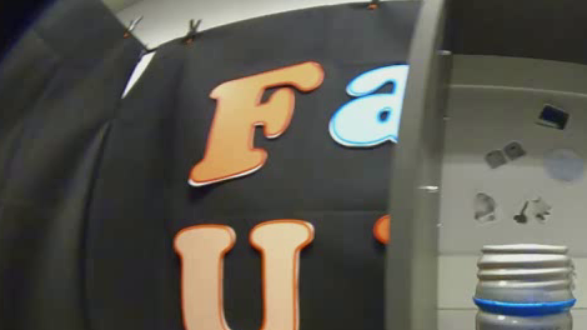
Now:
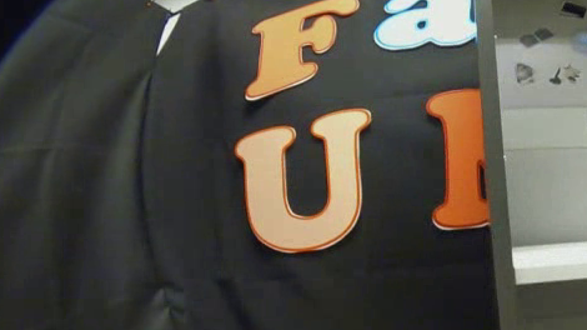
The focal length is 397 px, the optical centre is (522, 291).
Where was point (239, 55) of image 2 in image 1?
[194, 123]
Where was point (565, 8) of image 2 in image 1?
[543, 114]
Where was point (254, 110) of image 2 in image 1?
[199, 196]
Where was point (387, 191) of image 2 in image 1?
[326, 323]
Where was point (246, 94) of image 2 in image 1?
[191, 177]
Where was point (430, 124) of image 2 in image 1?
[376, 251]
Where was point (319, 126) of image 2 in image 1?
[258, 235]
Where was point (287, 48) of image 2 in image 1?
[240, 125]
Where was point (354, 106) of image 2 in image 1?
[296, 217]
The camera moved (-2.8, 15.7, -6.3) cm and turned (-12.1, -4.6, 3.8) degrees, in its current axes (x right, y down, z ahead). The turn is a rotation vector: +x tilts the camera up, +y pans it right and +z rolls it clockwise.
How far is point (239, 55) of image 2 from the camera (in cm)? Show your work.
Match in image 1: (194, 123)
Lens distortion: too large to triangulate
Estimated depth ≈ 59.8 cm
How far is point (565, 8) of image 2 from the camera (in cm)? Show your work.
Match in image 1: (543, 114)
Lens distortion: too large to triangulate
Estimated depth ≈ 52.0 cm
